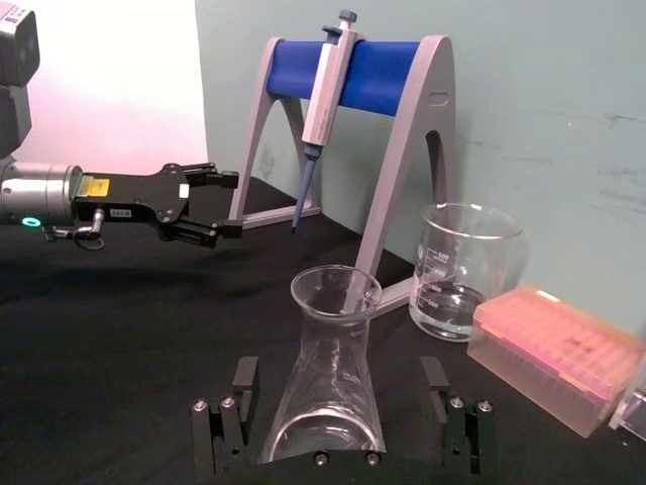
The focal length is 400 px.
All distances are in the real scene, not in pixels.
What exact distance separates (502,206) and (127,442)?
398 mm

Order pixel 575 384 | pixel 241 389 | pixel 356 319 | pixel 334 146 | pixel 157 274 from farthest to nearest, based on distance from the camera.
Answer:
pixel 334 146 > pixel 157 274 > pixel 575 384 > pixel 356 319 > pixel 241 389

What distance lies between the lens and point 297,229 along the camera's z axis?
0.626m

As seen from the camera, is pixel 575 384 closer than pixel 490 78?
Yes

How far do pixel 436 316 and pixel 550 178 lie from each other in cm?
16.9

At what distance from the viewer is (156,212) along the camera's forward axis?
35.9 cm

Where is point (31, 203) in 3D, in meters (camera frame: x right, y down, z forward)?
(-0.247, -0.033, 0.336)

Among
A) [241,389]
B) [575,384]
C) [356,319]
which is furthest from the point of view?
[575,384]

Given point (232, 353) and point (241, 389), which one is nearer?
point (241, 389)

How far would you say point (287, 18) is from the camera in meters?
0.666

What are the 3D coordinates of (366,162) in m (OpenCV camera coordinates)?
(0.068, -0.118, 0.582)

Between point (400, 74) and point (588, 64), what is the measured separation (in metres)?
0.155

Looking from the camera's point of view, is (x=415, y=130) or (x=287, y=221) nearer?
(x=415, y=130)

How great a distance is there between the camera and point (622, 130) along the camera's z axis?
0.317 meters

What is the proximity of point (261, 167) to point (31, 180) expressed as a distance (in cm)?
54.9

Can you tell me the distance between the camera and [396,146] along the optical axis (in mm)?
364

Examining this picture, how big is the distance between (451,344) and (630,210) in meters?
0.190

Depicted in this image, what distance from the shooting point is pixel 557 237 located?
1.237ft

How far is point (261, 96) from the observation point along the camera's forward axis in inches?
21.64

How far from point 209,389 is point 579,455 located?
0.281 m

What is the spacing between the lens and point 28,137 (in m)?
0.898

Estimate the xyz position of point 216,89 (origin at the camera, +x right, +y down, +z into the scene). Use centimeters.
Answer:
(-25.4, -37.4, 96.8)

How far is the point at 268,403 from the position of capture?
1.015ft
